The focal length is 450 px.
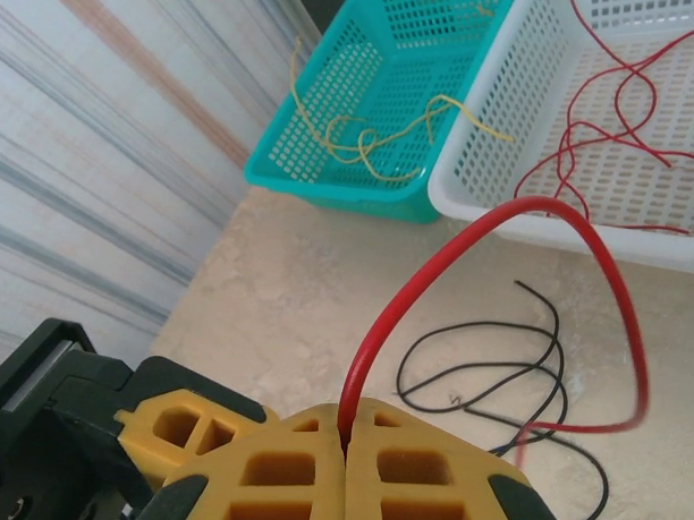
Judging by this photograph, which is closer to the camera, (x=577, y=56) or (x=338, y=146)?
(x=577, y=56)

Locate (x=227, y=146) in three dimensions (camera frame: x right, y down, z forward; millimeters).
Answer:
(-203, -193, 759)

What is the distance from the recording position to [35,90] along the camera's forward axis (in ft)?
1.783

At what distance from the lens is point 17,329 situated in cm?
58.5

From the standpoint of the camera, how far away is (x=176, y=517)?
0.055 m

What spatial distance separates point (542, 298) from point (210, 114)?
0.575 m

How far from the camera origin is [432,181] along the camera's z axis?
1.310 feet

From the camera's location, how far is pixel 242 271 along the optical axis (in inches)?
25.15

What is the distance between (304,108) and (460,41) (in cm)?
23.6

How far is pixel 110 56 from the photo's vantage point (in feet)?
1.952

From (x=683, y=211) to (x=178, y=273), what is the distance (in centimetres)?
67.6

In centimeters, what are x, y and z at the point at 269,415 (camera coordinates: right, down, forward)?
(-2.3, 4.6, 13.3)

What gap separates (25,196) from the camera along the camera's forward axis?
55.9cm

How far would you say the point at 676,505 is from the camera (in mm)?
299

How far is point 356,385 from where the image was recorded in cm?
7.7

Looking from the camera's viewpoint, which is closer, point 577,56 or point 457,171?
point 457,171

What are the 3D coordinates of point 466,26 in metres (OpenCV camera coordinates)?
(0.161, -0.314, 0.599)

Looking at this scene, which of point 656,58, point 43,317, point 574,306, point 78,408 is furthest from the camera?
point 43,317

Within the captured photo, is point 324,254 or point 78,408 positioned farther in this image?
point 324,254

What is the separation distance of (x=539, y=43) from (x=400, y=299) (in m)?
0.510

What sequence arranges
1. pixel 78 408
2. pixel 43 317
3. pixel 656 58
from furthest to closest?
pixel 43 317
pixel 656 58
pixel 78 408

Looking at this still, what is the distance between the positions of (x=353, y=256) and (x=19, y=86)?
0.450 meters

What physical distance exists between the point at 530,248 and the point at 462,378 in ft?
0.474
